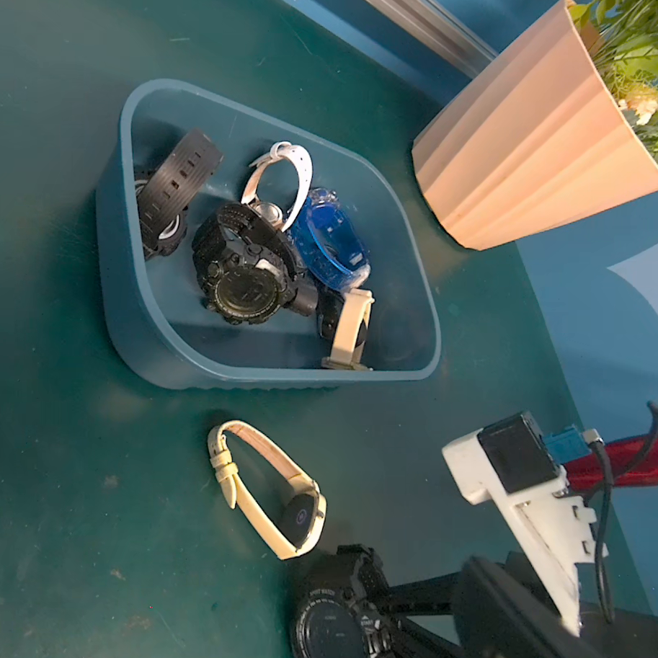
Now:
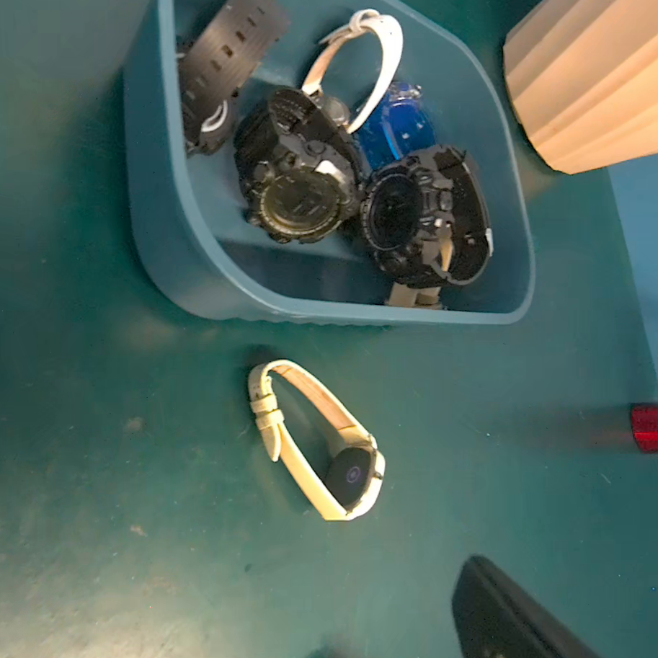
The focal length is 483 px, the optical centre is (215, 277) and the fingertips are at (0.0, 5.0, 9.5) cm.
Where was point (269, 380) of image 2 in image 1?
[224, 438]
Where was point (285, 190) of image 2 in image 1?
[234, 282]
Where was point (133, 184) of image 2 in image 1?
[105, 284]
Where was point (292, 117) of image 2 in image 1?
[239, 224]
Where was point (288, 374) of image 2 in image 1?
[241, 432]
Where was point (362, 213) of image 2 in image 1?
[295, 298]
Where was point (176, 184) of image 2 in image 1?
[139, 285]
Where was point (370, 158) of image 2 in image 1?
[301, 249]
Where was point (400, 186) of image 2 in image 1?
[323, 273]
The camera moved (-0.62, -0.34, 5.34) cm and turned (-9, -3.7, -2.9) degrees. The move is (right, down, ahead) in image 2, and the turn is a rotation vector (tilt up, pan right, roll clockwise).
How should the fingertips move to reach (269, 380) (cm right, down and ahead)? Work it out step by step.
In image 1: (224, 438)
Lens distortion: small
Corrected for the turn = (224, 438) rotated by (9, 3.7, 2.9) degrees = (248, 359)
Shift in x = 248 - 269 = -21 px
Pixels from centre = 248 - 215 = 33 px
Depth = (focal length * move right - pixels from centre * move ahead) / shift = (483 * (-0.62) - 33 * 5.34) / (-21) = (-299.46 - 176.22) / (-21) = -475.68 / (-21) = 22.7 cm
Right of the camera ≈ 2.5 cm
Down from the camera ≈ 4.5 cm
Offset = (right, down, depth) - fingertips = (2.5, 4.5, 22.7) - (0.0, 5.0, 9.5) = (2.5, -0.5, 13.2) cm
Would closing now pinch that exact spot? no
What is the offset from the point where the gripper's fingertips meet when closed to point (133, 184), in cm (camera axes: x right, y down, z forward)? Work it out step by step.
In image 1: (105, 284)
Lens distortion: small, but non-square pixels can throw off triangulation
Depth ≈ 20.1 cm
Right of the camera ≈ -3.4 cm
Down from the camera ≈ -3.6 cm
Offset = (right, down, depth) - fingertips = (-3.4, -3.6, 20.1) - (0.0, 5.0, 9.5) = (-3.4, -8.6, 10.6) cm
Would closing now pinch that exact spot? no
